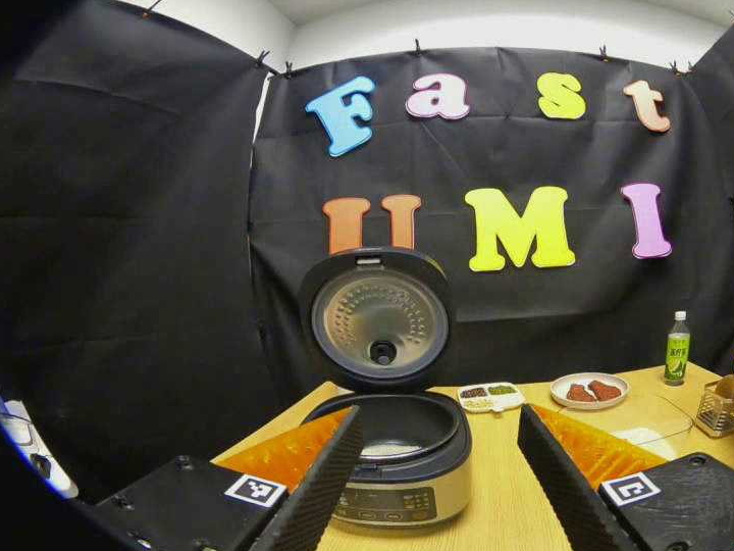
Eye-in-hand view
<question>Tell which is farther away: the rice cooker @ (404, 463) or point (713, 174).</question>
<answer>point (713, 174)</answer>
<question>Between the rice cooker @ (404, 463) and point (578, 99), how far is it, in millimetres? No need to be exact.</question>
<answer>around 1320 millimetres</answer>
<question>From the camera, how far is point (578, 99), in millimetres? No need to be exact.</question>
<answer>around 836 millimetres</answer>
<question>Range to point (194, 168), in millimetres? No need to be exact.</question>
<answer>around 887 millimetres</answer>
